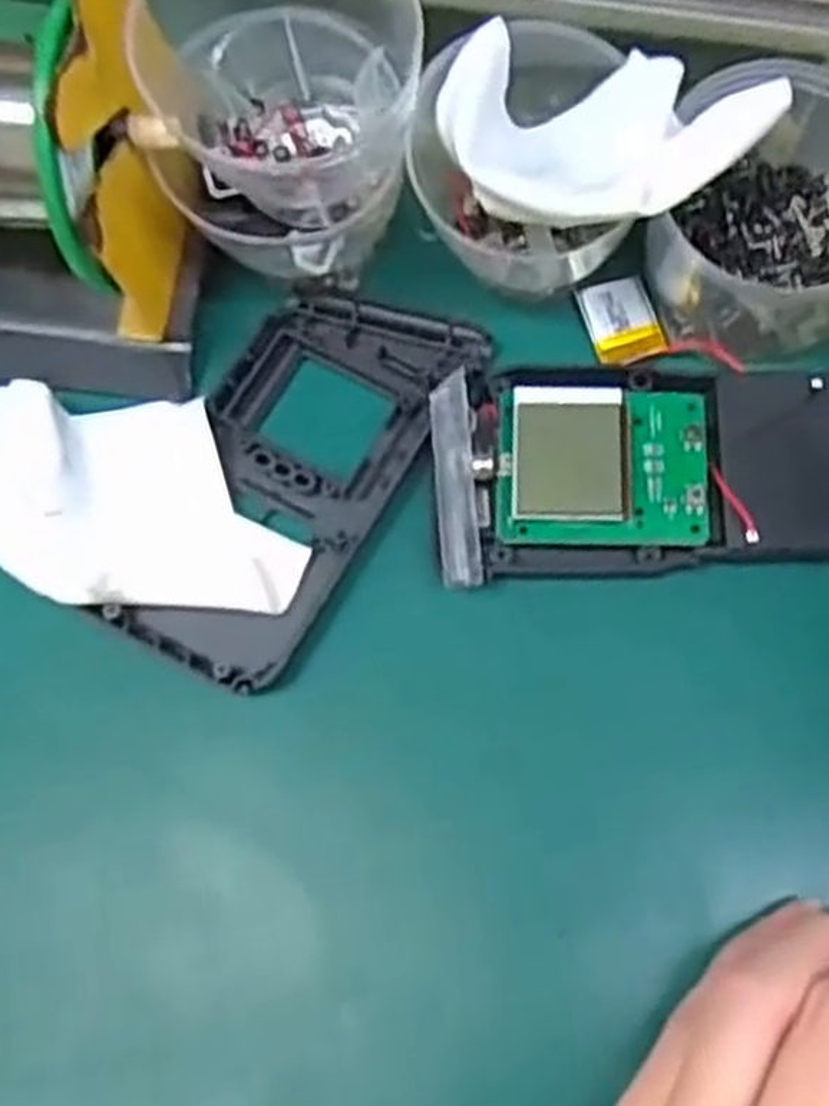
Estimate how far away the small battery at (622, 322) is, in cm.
31.8
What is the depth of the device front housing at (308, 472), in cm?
30.0
